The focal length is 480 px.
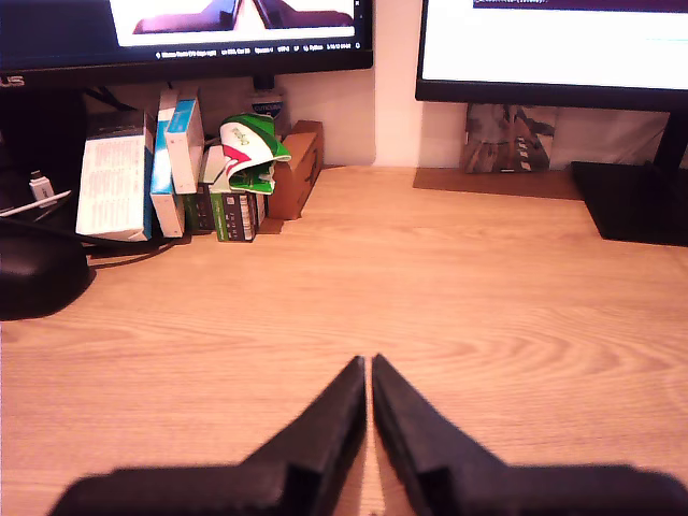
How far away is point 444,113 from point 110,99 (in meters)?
0.363

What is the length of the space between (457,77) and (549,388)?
284 mm

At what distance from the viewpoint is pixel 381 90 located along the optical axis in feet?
1.832

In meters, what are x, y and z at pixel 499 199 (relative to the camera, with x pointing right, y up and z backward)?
(0.153, 0.073, -0.520)

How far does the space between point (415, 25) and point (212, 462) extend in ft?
1.529

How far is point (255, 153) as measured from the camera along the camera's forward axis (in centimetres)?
42.5

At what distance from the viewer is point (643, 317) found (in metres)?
0.350

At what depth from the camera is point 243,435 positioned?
0.868ft

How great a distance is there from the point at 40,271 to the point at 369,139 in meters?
0.377

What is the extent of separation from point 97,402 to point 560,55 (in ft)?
1.428

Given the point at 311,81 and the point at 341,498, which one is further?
the point at 311,81

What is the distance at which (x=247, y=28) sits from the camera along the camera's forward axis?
461 mm

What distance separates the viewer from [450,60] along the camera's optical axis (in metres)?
0.432

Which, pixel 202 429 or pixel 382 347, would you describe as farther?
pixel 382 347

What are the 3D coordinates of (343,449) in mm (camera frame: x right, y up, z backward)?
(-2, -34, -90)

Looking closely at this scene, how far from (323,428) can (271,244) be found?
1.172ft

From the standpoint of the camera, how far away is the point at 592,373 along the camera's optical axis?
304 mm

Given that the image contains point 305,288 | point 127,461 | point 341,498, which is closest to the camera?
point 341,498

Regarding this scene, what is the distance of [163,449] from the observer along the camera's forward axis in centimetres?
25.7

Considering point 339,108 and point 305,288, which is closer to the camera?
point 305,288

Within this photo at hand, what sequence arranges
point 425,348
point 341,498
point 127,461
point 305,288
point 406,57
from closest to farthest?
1. point 341,498
2. point 127,461
3. point 425,348
4. point 305,288
5. point 406,57

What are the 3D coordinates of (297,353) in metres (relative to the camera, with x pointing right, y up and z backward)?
(-0.039, -0.056, -0.319)

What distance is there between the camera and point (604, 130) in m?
0.572
